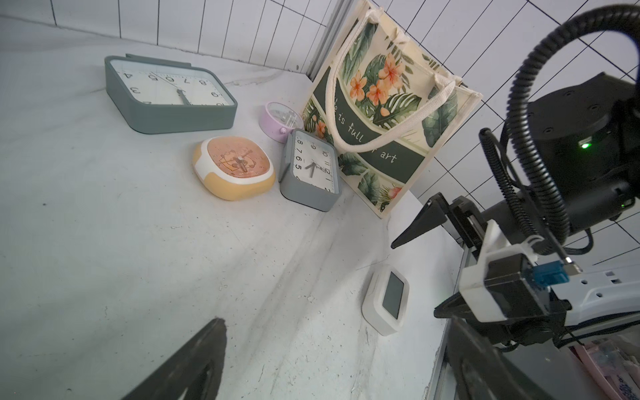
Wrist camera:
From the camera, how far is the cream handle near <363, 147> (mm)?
About 403 millimetres.
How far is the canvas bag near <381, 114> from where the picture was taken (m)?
About 0.391 metres.
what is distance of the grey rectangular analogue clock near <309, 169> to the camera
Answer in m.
About 0.384 metres.
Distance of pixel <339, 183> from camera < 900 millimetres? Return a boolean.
True
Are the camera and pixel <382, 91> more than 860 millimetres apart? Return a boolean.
False
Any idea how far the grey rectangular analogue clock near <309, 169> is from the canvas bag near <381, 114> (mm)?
About 153 millimetres.
